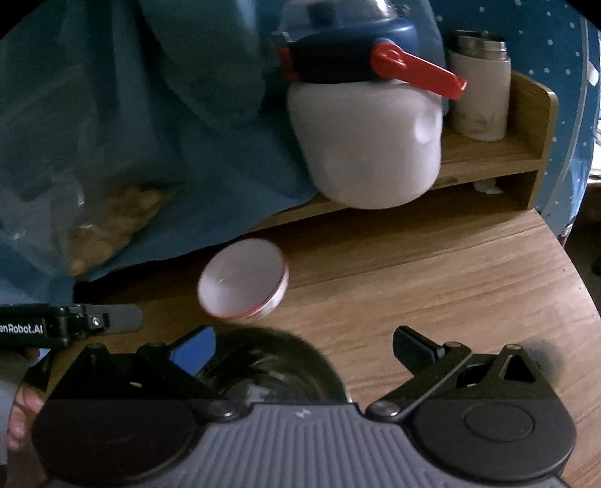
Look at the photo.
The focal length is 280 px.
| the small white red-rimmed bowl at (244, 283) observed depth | 0.231 metres |
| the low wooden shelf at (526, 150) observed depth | 0.173 metres |
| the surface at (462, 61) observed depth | 0.151 metres |
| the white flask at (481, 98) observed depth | 0.166 metres |
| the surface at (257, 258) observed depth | 0.241 metres |
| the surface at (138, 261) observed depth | 0.245 metres |
